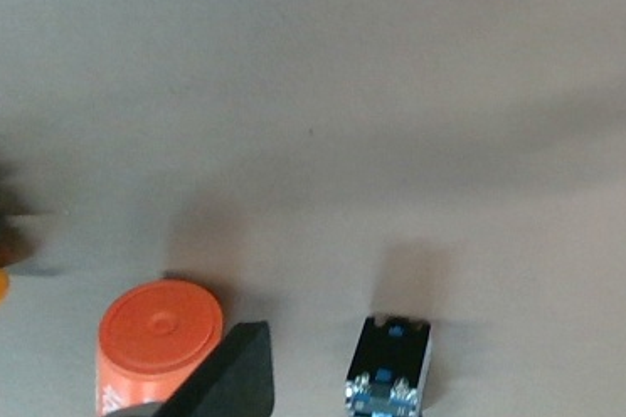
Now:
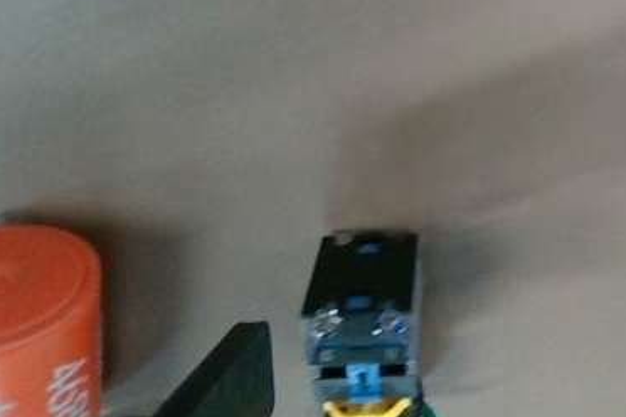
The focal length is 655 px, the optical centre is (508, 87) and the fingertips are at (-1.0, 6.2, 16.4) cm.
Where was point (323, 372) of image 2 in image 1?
[356, 413]
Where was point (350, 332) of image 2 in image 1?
[376, 394]
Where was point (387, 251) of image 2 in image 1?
[408, 336]
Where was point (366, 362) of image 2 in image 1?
[384, 412]
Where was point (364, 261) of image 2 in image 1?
[391, 342]
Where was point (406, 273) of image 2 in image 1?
[419, 354]
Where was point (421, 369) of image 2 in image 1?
[423, 406]
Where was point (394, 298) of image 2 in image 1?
[407, 376]
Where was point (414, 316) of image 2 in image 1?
[421, 382]
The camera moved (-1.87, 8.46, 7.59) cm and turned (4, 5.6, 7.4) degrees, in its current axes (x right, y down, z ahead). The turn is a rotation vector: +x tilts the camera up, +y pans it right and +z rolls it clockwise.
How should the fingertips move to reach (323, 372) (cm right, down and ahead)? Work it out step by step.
Same point in image 1: (356, 413)
Lens distortion: small
Corrected for the turn = (356, 413) rotated by (-4, -5.6, -7.4) degrees = (329, 504)
Disparity in y = 504 - 372 = 132 px
Pixels from centre = 504 - 87 = 417 px
Depth = (focal length * move down - pixels from centre * move ahead) / disparity = (655 * 8.46 - 417 * 7.59) / 132 = (5541.3 - 3165.03) / 132 = 2376.27 / 132 = 18.0 cm
Right of the camera = (x - centre x) * depth / focal length = (323 - 508) * 18.0 / 655 = -5.1 cm
Down from the camera = (y - centre y) * depth / focal length = (372 - 87) * 18.0 / 655 = 7.8 cm
From the fingertips = (right, down, depth) - fingertips = (-5.1, 7.8, 18.0) - (-1.0, 6.2, 16.4) = (-4.1, 1.6, 1.6) cm
If I closed now, would that point be between the fingertips? maybe
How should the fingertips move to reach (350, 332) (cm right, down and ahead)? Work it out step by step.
Same point in image 1: (376, 394)
Lens distortion: small
Corrected for the turn = (376, 394) rotated by (-4, -5.6, -7.4) degrees = (348, 479)
Disparity in y = 479 - 332 = 147 px
Pixels from centre = 479 - 87 = 392 px
Depth = (focal length * move down - pixels from centre * move ahead) / disparity = (655 * 8.46 - 392 * 7.59) / 147 = (5541.3 - 2975.28) / 147 = 2566.02 / 147 = 17.5 cm
Right of the camera = (x - centre x) * depth / focal length = (350 - 508) * 17.5 / 655 = -4.2 cm
Down from the camera = (y - centre y) * depth / focal length = (332 - 87) * 17.5 / 655 = 6.5 cm
From the fingertips = (right, down, depth) - fingertips = (-4.2, 6.5, 17.5) - (-1.0, 6.2, 16.4) = (-3.2, 0.3, 1.1) cm
If I closed now, would that point be between the fingertips? maybe
